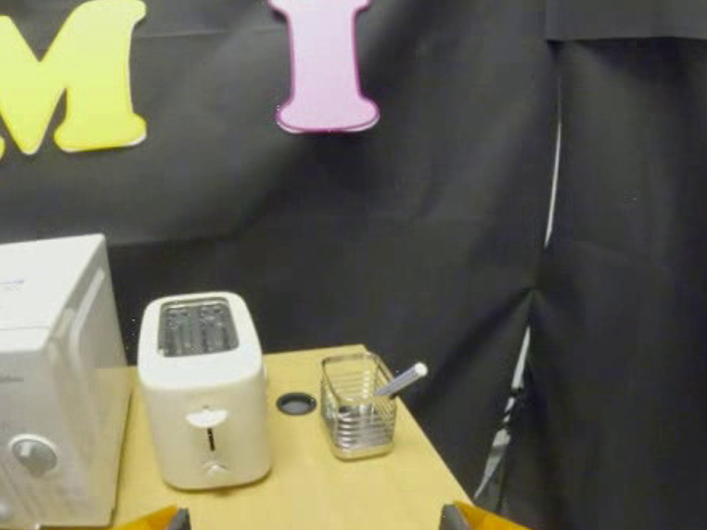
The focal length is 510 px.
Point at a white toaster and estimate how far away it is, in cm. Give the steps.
Position in the image: (197, 339)
Endpoints: (141, 397), (265, 384)
Span in pixels = √((265 - 141)² + (397 - 384)²) = 125 px
Real span ≈ 12.1 cm
Distance from the camera = focal length · real span / span in pixels = 510 · 12.1 / 125 = 49.4 cm
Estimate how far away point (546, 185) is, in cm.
86.1
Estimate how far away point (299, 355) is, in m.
0.817
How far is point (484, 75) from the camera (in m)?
0.783
